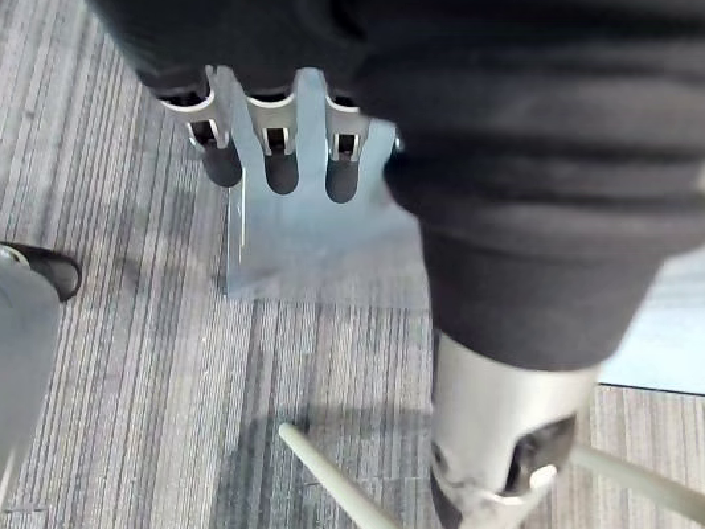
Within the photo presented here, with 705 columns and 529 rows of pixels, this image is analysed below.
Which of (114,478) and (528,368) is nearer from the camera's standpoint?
(528,368)

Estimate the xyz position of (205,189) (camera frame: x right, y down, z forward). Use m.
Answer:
(-0.220, -0.112, 0.589)

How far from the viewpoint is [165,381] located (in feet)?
1.785

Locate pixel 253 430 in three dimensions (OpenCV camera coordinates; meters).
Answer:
(-0.146, 0.242, 0.585)

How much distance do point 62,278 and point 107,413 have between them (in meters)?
0.183

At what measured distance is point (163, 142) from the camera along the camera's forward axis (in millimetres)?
570

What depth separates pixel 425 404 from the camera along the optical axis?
70.6cm

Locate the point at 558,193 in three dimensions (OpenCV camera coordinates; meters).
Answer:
(0.026, -0.009, 0.052)

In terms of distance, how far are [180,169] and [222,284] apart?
0.180 metres

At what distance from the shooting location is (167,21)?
0.197 ft

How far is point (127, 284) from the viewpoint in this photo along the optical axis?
53.5 cm

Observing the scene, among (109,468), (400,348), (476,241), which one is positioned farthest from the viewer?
(400,348)

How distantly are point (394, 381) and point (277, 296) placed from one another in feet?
0.815

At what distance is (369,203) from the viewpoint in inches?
8.98

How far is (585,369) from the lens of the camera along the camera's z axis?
0.241 ft

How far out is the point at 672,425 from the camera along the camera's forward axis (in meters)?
0.991

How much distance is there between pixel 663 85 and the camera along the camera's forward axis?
1.68 inches

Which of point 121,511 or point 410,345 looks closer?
point 121,511

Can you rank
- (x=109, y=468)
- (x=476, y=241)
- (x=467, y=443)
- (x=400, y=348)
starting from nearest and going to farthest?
(x=476, y=241)
(x=467, y=443)
(x=109, y=468)
(x=400, y=348)

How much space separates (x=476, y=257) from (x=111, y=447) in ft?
1.986

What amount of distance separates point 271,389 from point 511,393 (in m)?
0.567

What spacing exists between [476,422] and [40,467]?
60.1cm

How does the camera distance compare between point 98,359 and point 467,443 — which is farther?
point 98,359
